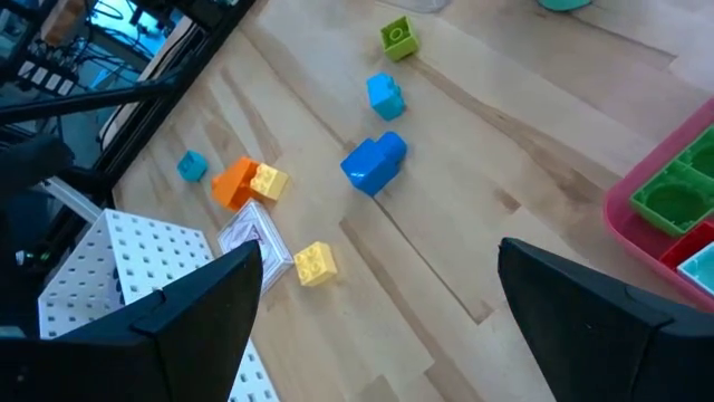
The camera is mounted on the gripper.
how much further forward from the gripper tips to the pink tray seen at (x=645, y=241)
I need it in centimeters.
about 11.1 cm
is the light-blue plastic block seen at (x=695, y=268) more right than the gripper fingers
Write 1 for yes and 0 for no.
1
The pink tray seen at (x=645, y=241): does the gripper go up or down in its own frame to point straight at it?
down
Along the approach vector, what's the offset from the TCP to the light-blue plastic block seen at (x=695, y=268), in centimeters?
about 5.4 cm
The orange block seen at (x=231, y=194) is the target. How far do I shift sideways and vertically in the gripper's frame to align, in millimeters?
left: 154 mm; down: 86 mm
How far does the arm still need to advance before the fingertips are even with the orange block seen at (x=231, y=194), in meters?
about 0.298 m
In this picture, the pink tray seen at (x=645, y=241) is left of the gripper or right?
right
